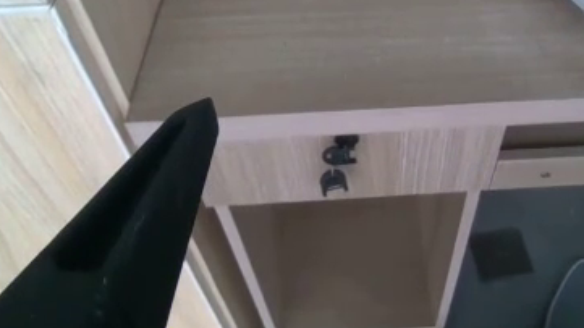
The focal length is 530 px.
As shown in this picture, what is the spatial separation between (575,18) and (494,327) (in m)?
0.705

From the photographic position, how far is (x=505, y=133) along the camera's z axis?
48.8 cm

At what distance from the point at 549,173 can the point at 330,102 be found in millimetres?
253

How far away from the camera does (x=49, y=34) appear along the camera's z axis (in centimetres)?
37.3

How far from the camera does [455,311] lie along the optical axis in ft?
3.364

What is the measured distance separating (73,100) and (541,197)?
1036 millimetres

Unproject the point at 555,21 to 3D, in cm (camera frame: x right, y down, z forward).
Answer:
(25.2, -13.6, 47.2)

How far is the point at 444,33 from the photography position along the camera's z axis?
47.5 cm

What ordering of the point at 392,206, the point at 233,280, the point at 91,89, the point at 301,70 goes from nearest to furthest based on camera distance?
the point at 91,89 < the point at 301,70 < the point at 233,280 < the point at 392,206

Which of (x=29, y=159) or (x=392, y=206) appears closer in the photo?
(x=29, y=159)

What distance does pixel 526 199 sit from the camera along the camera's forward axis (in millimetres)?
1142

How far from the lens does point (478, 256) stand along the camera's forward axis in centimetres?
108.1

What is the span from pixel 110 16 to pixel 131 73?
0.173 ft

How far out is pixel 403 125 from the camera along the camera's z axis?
430mm

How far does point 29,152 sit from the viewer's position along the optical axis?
1.536 feet

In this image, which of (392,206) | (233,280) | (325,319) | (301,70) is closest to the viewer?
(301,70)

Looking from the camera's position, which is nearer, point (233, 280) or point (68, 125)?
point (68, 125)

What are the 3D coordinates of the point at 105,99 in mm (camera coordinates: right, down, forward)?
(-140, -50, 426)

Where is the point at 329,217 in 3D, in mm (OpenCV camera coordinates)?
(74, 104, 1039)

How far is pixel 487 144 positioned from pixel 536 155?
6.1 centimetres

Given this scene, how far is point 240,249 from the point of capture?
660mm

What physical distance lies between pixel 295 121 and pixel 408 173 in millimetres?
144

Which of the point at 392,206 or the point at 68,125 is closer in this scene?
the point at 68,125
